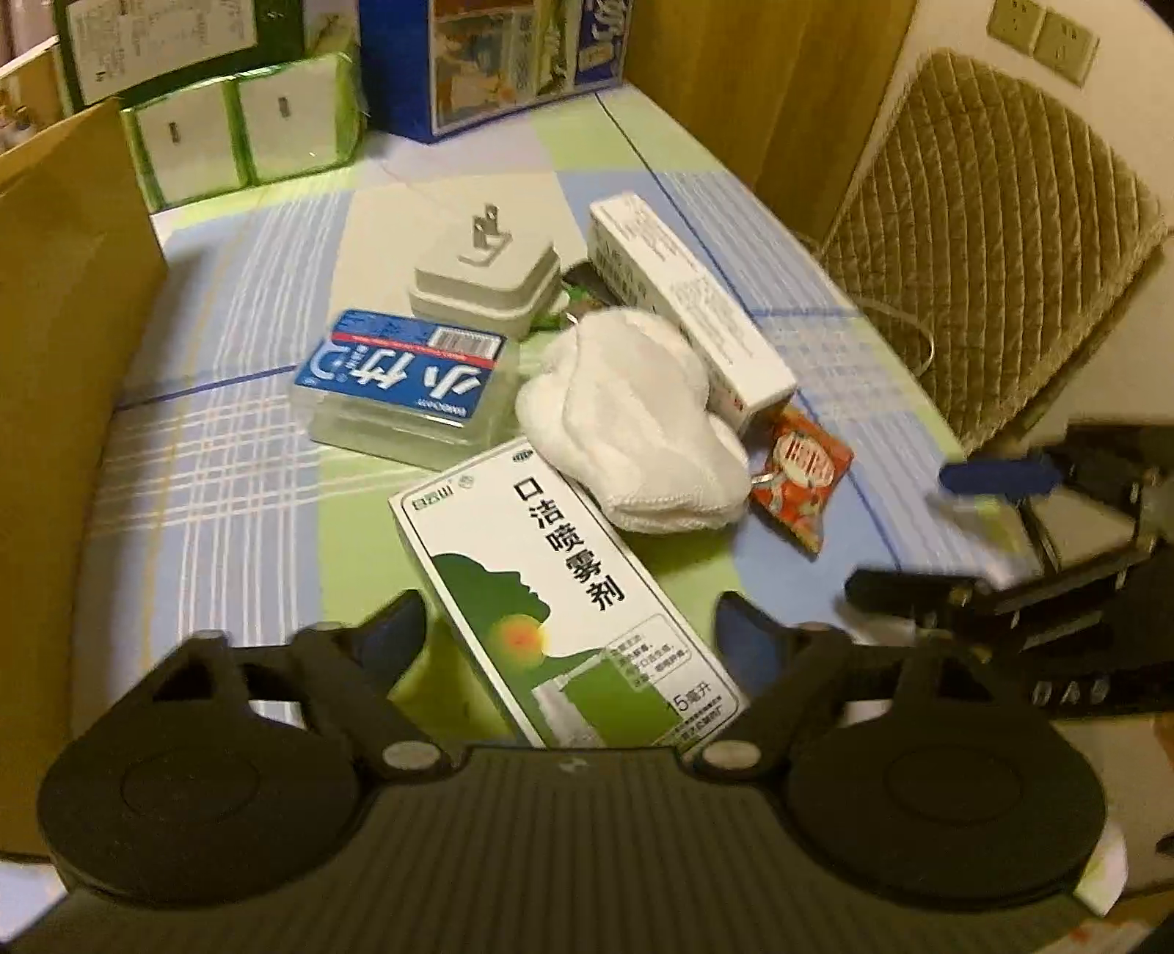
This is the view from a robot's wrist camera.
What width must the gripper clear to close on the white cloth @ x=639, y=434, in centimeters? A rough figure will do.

About 9 centimeters.

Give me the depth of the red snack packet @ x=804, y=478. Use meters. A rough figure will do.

The red snack packet @ x=804, y=478 sits about 0.20 meters away.

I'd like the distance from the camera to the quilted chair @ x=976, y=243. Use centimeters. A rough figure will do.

Somewhere near 51 centimeters.

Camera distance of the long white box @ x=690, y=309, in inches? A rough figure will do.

Depth: 8 inches.

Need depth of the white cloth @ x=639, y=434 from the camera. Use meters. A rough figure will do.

It's roughly 0.16 meters from the lens.

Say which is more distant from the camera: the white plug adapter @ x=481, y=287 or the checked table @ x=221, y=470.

The white plug adapter is the more distant one.

